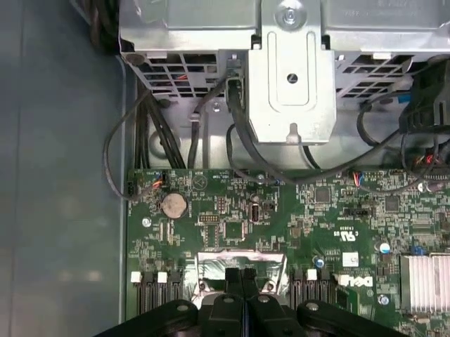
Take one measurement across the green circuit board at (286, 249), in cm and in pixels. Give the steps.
Actual size ≈ 22.6 cm
Endpoints: (127, 240), (400, 256)
Size in pixels = sqrt((400 - 127)^2 + (256 - 240)^2) = 273 px
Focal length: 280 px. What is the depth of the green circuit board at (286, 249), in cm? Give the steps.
Depth = focal length * actual size / size in pixels = 280 * 22.6 / 273 = 23.2 cm
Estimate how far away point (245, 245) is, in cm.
22.9
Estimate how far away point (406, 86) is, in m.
0.21
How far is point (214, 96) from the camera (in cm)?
22.8
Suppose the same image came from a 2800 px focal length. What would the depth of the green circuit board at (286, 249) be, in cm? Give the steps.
Depth = focal length * actual size / size in pixels = 2800 * 22.6 / 273 = 231.8 cm
